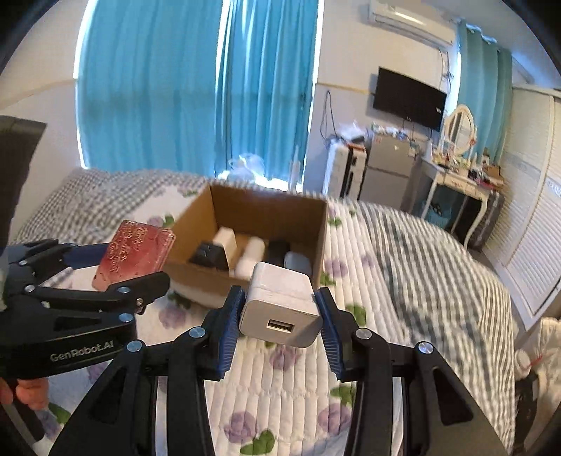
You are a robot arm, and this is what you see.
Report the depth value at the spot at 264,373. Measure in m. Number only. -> 0.251
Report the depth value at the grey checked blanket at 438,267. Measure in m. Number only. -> 0.359
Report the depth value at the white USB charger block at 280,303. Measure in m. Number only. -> 0.097
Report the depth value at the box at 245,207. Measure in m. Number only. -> 0.401
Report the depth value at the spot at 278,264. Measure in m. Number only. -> 0.366
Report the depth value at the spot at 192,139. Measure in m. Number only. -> 1.630
